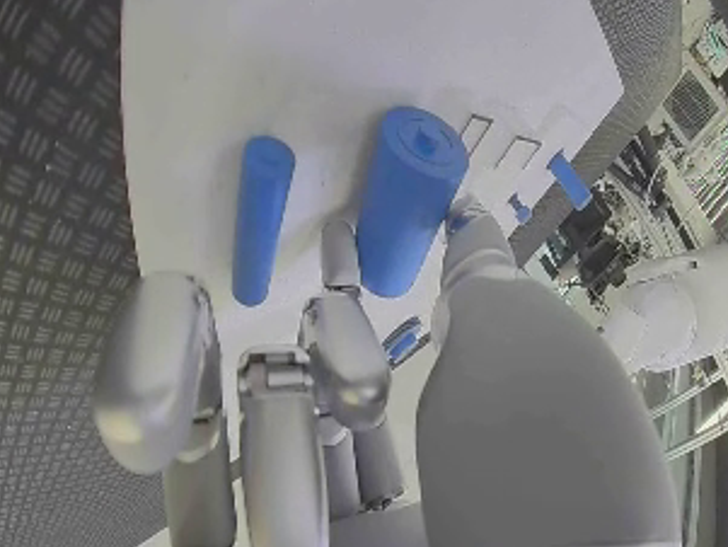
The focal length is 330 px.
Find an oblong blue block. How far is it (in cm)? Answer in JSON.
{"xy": [267, 170], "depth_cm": 7.6}
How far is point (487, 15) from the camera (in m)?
0.101
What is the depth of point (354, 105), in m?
0.097
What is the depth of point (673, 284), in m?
0.321
